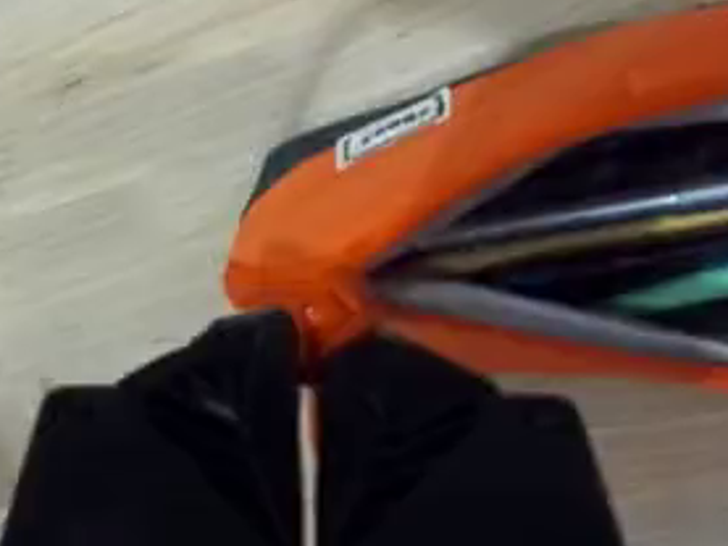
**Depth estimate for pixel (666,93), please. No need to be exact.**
23 centimeters from the camera.

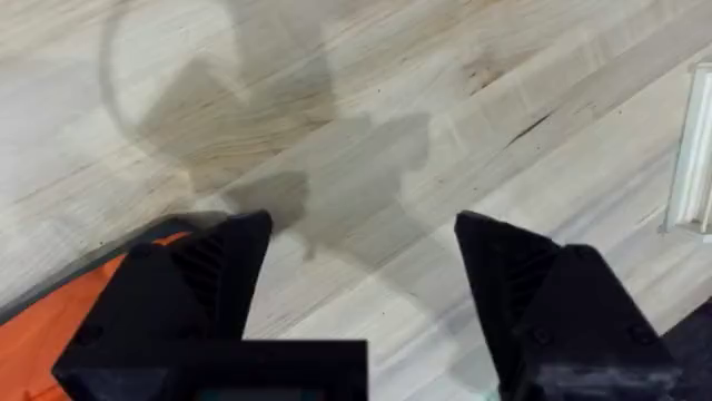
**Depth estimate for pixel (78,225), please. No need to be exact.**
29 centimeters from the camera.

